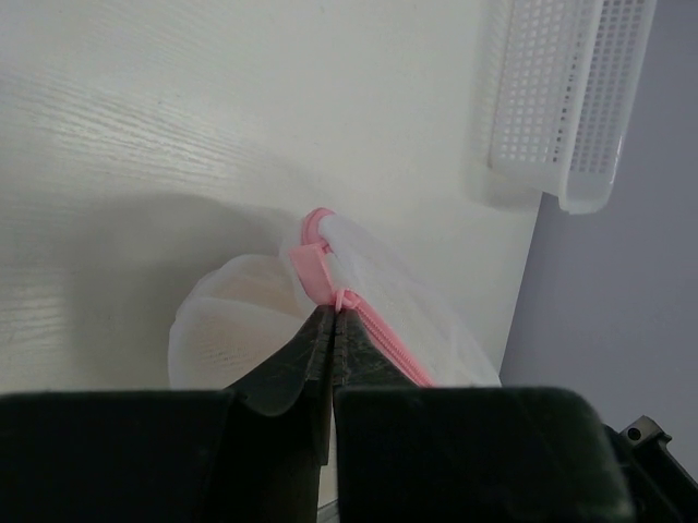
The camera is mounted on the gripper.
Not the pixel distance, the real one: how far is the point at [127, 169] from the point at [228, 82]?
A: 3 centimeters
B: 4 centimeters
C: 8 centimeters
D: 6 centimeters
C: 8 centimeters

Not the pixel distance, the real one: how far is the point at [626, 459] from the point at [205, 64]?
A: 19 centimeters
B: 30 centimeters
B: 30 centimeters

Not the pixel distance, the real one: how far is the point at [672, 35] from the point at [83, 60]?
A: 39 centimeters
B: 83 centimeters
C: 178 centimeters
B: 83 centimeters

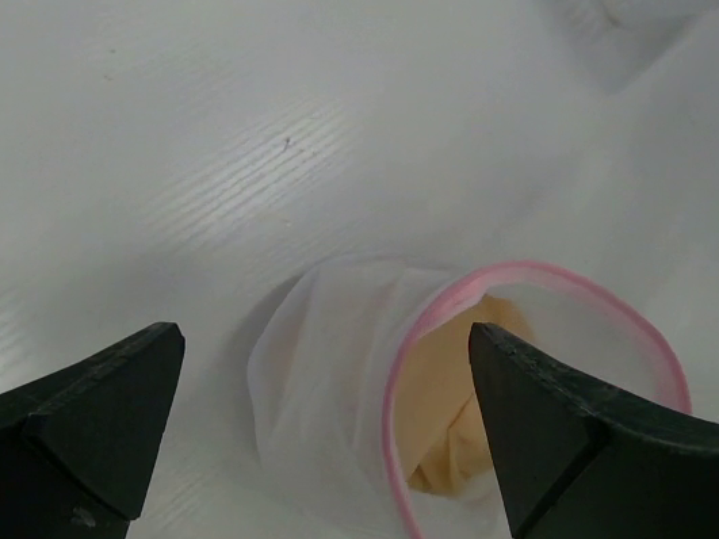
Not the pixel distance, the real one: how far is the point at [306, 2] from the point at [406, 144]?
A: 4 centimeters
B: 6 centimeters
C: 11 centimeters
D: 2 centimeters
C: 11 centimeters

Not the pixel distance, the real one: how far is the point at [194, 199] from the point at [589, 451]?
A: 7 centimeters
B: 25 centimeters
C: 13 centimeters
D: 47 centimeters
B: 25 centimeters

Not the pixel distance, the real one: how far is the point at [314, 8] from the point at [238, 152]?
A: 11 centimeters
B: 7 centimeters
A: 11 centimeters

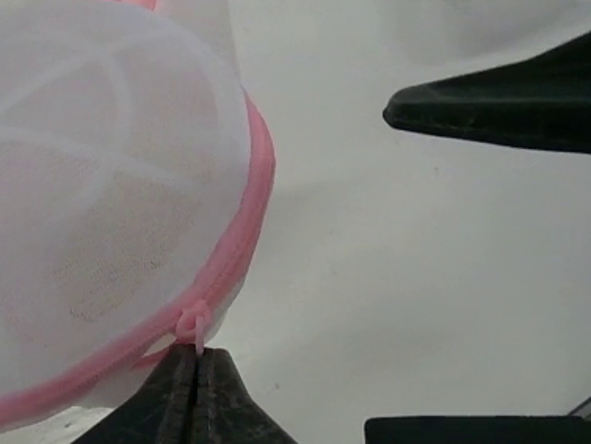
Not the pixel distance, the real one: how far is the point at [25, 269] from the bra at [102, 242]?
A: 20 centimeters
B: 5 centimeters
C: 10 centimeters
D: 2 centimeters
D: 2 centimeters

Not the pixel distance, the real one: how far is the point at [503, 429] from the point at [160, 141]?
A: 3 centimeters
B: 6 centimeters
C: 12 centimeters
D: 24 centimeters
C: 12 centimeters

Not the pixel distance, the real one: how far is the point at [552, 319] from the point at [124, 424]?
A: 26 centimeters
B: 19 centimeters
C: 37 centimeters
D: 52 centimeters
D: 52 centimeters

